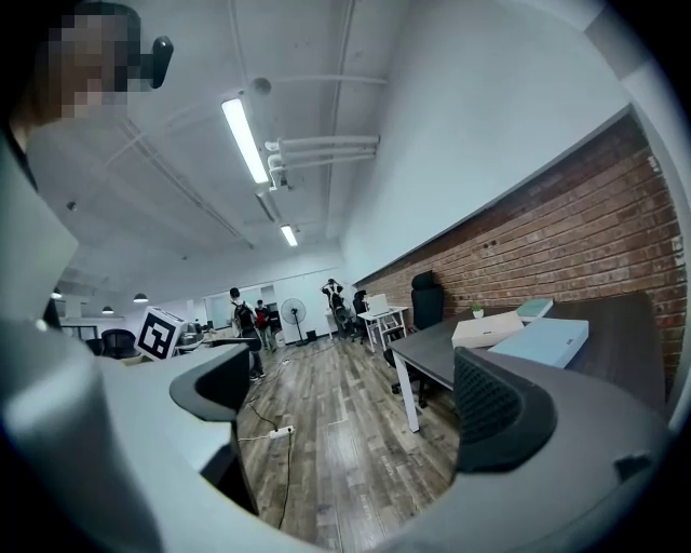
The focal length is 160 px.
### What's the z-distance of pixel [351, 338] from the camera?
1) 3.95 meters
2) 2.07 meters
1

### i need the depth for pixel [303, 341]
1) 13.40 meters
2) 4.60 meters
3) 7.85 meters
2

### Of the two, pixel [288, 309] and pixel [383, 308], which is closest to the camera?
1) pixel [288, 309]
2) pixel [383, 308]
2

### Tell me how far into the scene pixel [287, 374] sits, measured from the camera.
1) 2.55 meters
2) 4.01 meters
1

### Of the two, pixel [314, 125] and pixel [302, 387], which one is farther back?
1) pixel [314, 125]
2) pixel [302, 387]
2

### How far is pixel [351, 338] to pixel [302, 387]?
1) 9.45 meters
2) 2.09 meters
3) 4.45 meters
4) 20.06 meters
2

### How far from pixel [287, 374] is pixel [303, 341]?
1) 1.00 meters
2) 2.09 meters
2

### From pixel [383, 308], how far is pixel [314, 125]?
1) 4.30 meters
2) 2.60 meters
2

